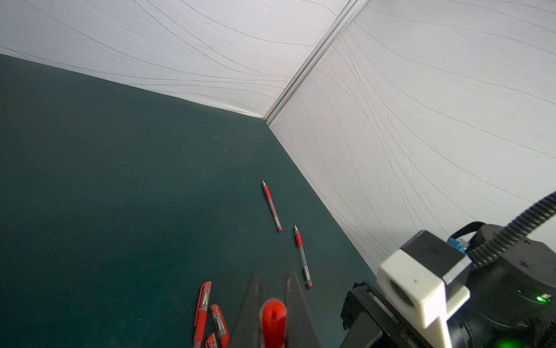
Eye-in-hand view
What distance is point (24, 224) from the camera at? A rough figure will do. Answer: 21cm
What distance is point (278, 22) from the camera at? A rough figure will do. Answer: 57cm
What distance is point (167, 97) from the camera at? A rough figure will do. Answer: 51cm
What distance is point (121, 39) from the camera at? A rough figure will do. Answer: 38cm
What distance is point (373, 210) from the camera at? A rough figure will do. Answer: 66cm
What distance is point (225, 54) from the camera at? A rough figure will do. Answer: 54cm
